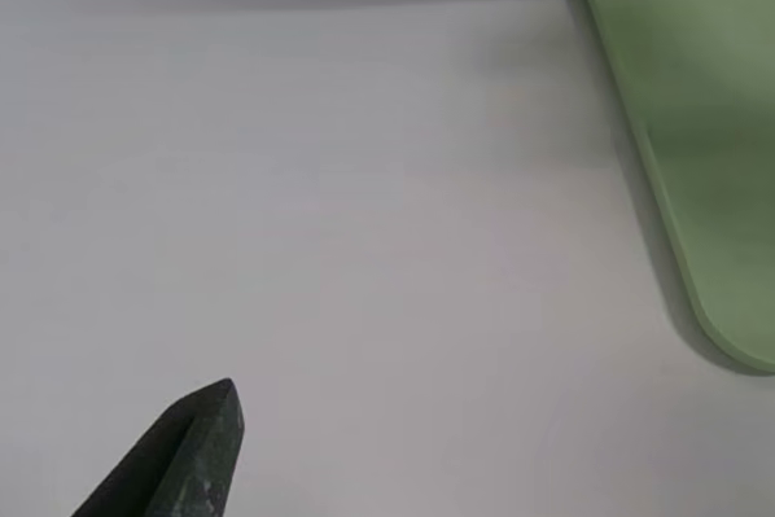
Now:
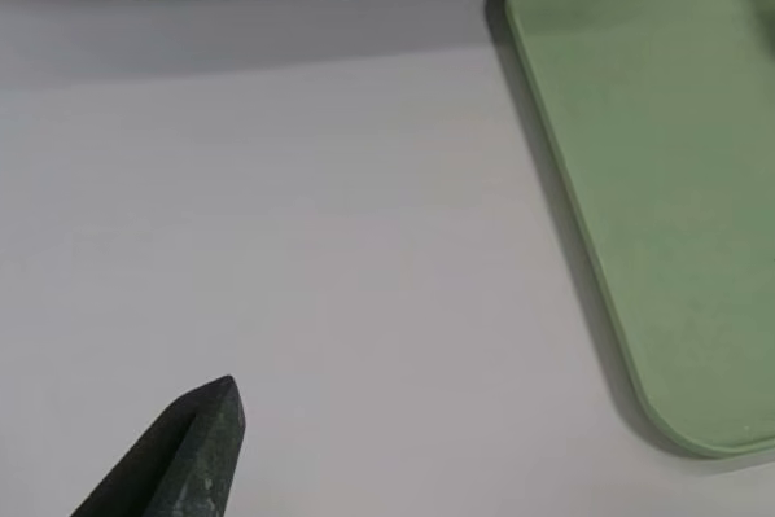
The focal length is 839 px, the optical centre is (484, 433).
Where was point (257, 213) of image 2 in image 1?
[341, 137]
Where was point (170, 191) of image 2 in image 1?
[262, 114]
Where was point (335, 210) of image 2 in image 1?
[413, 138]
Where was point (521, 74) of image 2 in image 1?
[589, 26]
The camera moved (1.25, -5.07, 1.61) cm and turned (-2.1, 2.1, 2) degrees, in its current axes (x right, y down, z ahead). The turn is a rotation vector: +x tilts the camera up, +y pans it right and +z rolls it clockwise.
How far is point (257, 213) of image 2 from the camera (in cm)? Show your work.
Match in image 1: (341, 137)
Lens distortion: small
Corrected for the turn = (341, 137) rotated by (2.1, -2.1, -2) degrees = (296, 106)
Parallax in y = 106 − 213 = -107 px
Pixels from centre = 106 − 433 = -327 px
Depth = (focal length × move down − pixels from centre × move ahead) / parallax = (839 × (-5.07) − (-327) × 1.61) / (-107) = (-4253.73 − (-526.47)) / (-107) = -3727.26 / (-107) = 34.8 cm
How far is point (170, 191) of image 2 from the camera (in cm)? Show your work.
Match in image 1: (262, 114)
Lens distortion: small
Corrected for the turn = (262, 114) rotated by (2.1, -2.1, -2) degrees = (213, 83)
Parallax in y = 83 − 191 = -108 px
Pixels from centre = 83 − 433 = -350 px
Depth = (focal length × move down − pixels from centre × move ahead) / parallax = (839 × (-5.07) − (-350) × 1.61) / (-108) = (-4253.73 − (-563.5)) / (-108) = -3690.23 / (-108) = 34.2 cm
